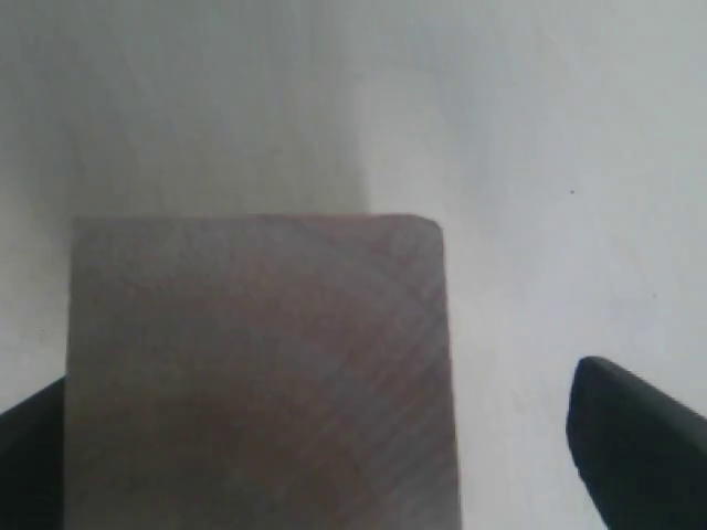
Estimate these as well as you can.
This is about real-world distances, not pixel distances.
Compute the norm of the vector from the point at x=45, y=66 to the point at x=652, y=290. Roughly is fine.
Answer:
Roughly 0.18 metres.
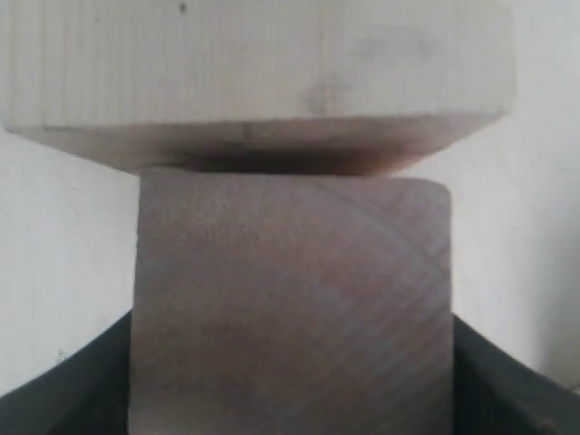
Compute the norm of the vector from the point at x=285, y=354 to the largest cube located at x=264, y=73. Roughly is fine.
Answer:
Roughly 0.05 metres.
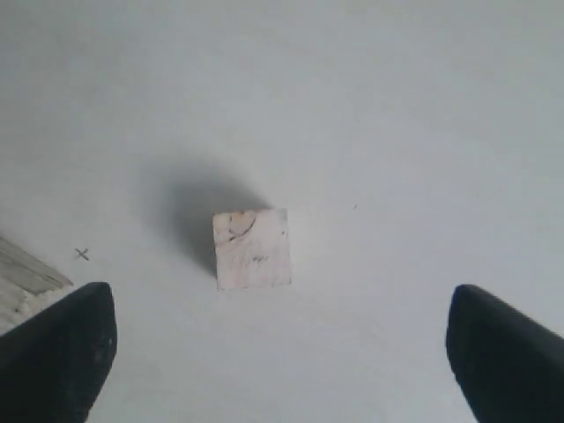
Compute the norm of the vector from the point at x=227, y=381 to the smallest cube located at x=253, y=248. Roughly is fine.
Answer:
Roughly 0.09 metres.
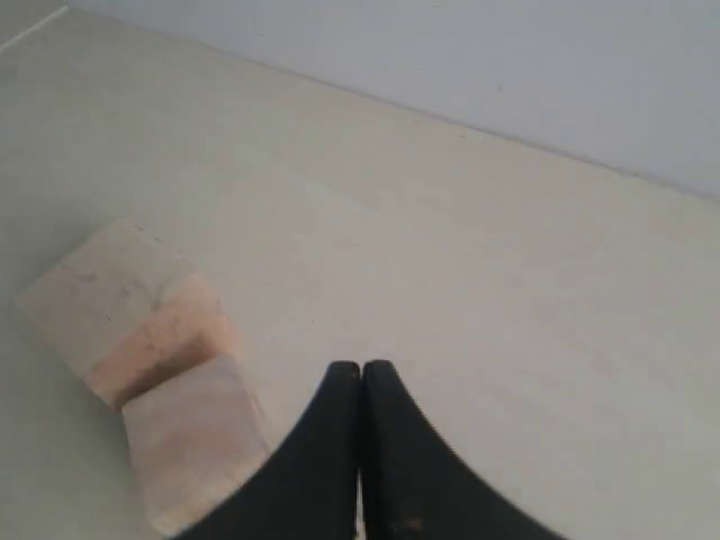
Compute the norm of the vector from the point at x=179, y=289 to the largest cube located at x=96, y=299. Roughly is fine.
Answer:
Roughly 0.05 metres.
